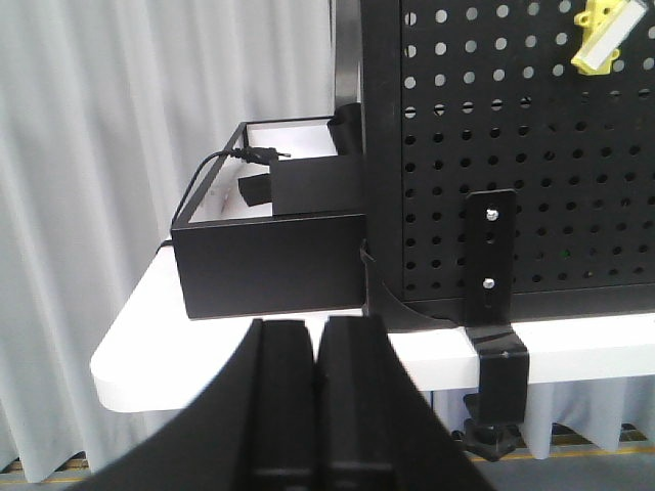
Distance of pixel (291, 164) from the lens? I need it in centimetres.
35.7 cm
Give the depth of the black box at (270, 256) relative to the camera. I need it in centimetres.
35.1 cm
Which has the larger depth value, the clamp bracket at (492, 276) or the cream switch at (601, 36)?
the clamp bracket
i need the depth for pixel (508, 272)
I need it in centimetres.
31.7 cm
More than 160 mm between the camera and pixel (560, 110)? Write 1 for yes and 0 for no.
1
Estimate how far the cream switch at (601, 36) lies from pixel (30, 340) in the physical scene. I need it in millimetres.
1327 mm
